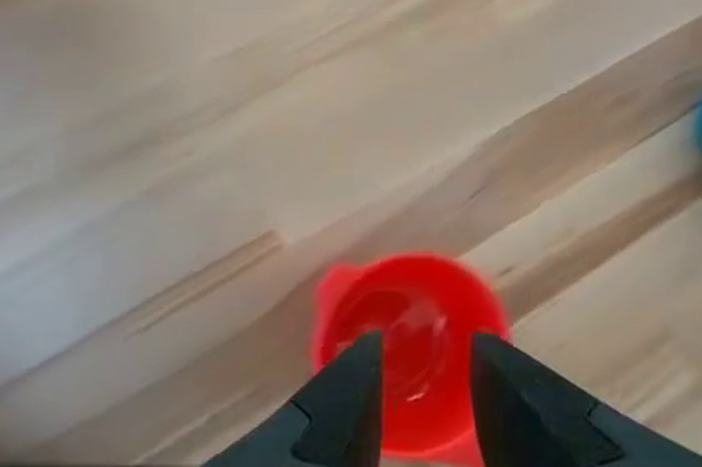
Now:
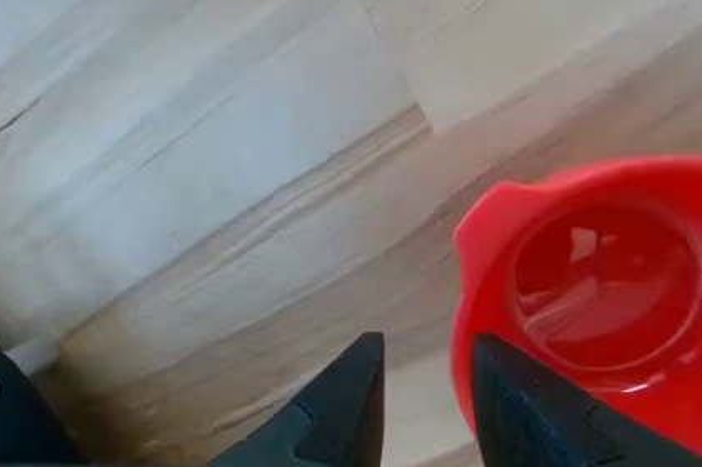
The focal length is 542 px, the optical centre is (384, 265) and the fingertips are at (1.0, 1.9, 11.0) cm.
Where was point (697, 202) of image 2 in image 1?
[433, 283]
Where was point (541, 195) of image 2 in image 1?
[358, 272]
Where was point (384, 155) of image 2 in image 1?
[246, 265]
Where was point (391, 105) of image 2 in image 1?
[252, 232]
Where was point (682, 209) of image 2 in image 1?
[426, 289]
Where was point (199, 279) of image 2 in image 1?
[90, 361]
